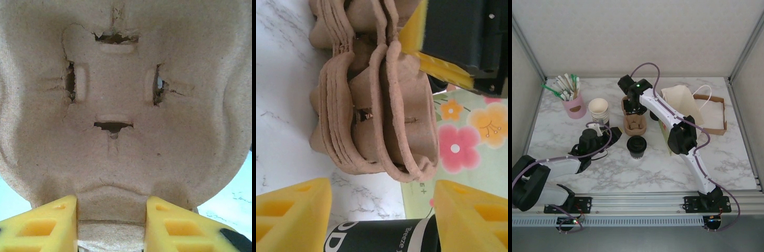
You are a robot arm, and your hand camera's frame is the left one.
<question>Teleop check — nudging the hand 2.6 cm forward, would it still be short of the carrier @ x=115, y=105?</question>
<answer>yep</answer>
